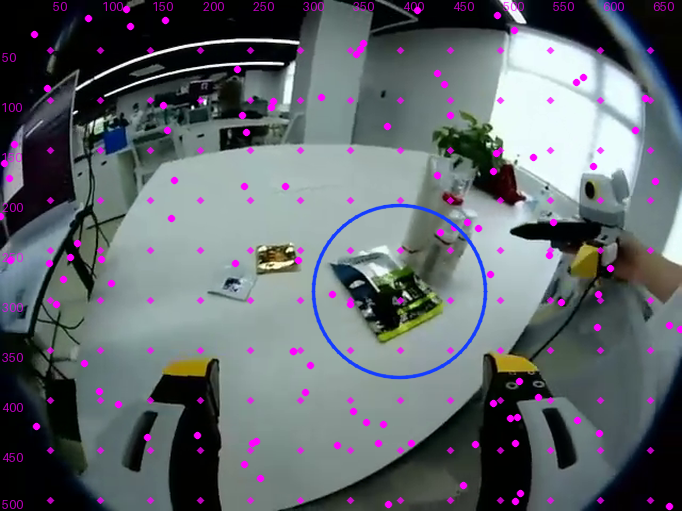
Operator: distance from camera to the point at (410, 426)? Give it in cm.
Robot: Around 17.4 cm
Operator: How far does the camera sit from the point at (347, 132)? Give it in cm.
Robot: Around 289.7 cm
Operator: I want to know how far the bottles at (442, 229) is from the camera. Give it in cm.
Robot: Around 29.8 cm
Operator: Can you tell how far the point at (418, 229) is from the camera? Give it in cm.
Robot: Around 33.1 cm
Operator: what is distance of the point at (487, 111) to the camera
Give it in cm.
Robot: Around 177.1 cm
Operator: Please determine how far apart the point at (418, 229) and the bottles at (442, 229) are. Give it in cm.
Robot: Around 4.2 cm
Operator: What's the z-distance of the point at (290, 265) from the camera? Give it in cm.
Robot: Around 34.0 cm
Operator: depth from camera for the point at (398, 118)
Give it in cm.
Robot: Around 278.7 cm
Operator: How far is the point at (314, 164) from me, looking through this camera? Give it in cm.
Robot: Around 76.9 cm
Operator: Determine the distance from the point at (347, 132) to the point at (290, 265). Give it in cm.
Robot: Around 311.4 cm
